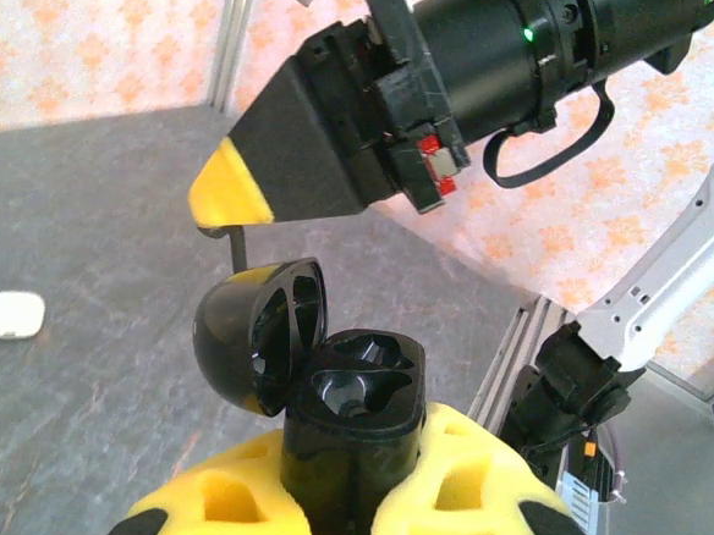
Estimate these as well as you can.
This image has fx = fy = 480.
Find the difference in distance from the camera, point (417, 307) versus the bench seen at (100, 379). About 26.1 centimetres.
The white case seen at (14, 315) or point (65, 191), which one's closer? The white case seen at (14, 315).
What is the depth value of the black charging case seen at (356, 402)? About 8.2 centimetres.
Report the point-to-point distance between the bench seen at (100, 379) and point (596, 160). About 69.9 centimetres.
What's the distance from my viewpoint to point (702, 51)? About 61.7 centimetres.
